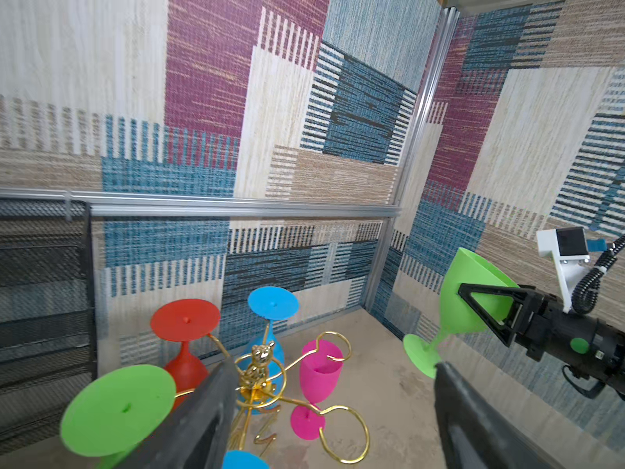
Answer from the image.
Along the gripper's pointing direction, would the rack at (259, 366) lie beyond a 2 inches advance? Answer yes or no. Yes
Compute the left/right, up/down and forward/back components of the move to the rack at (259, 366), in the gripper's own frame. 3.0 inches left, 6.2 inches down, 4.9 inches forward
